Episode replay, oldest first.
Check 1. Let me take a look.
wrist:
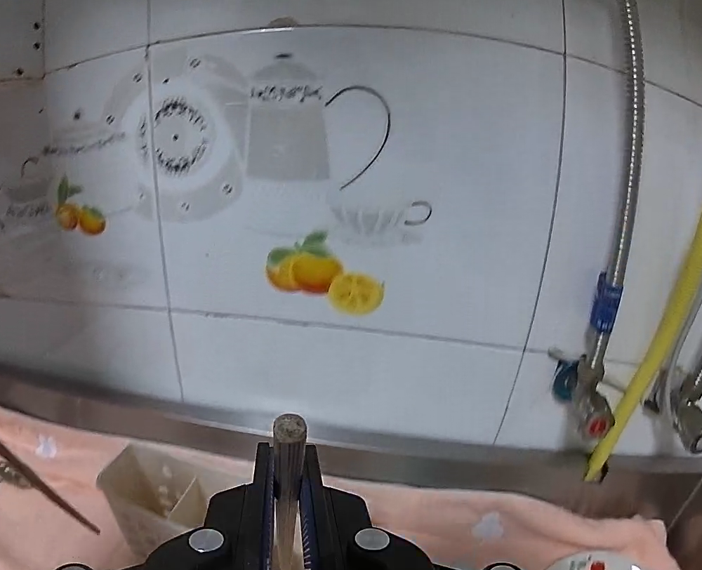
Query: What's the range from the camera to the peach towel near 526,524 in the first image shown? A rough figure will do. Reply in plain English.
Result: The camera is 0.38 metres from the peach towel near 526,524 in the first image shown.
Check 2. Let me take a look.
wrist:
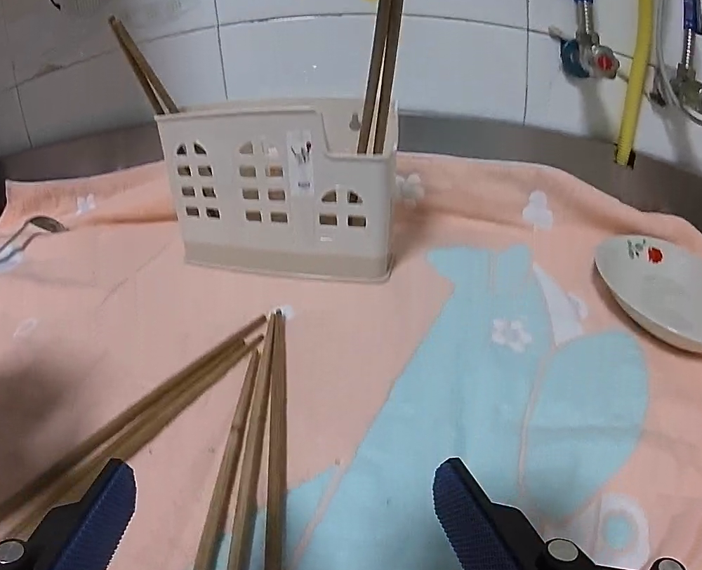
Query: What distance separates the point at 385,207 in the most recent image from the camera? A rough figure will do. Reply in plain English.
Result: Roughly 0.33 metres.
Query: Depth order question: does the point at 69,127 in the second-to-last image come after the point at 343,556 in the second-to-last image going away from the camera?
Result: Yes
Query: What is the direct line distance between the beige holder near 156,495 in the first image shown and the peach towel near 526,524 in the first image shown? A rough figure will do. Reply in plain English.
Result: It's about 0.38 metres.
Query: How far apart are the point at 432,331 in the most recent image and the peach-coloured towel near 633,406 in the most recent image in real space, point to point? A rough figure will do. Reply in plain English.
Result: It's about 0.16 metres.
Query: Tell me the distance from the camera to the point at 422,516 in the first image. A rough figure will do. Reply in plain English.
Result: 0.39 metres from the camera.
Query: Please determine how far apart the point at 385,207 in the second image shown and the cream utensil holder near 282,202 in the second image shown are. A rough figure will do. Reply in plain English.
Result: About 0.08 metres, straight-line.
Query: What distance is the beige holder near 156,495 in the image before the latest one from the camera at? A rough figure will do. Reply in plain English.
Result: It's 0.33 metres away.
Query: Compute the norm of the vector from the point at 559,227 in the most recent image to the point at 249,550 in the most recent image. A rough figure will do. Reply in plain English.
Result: approx 0.43 metres
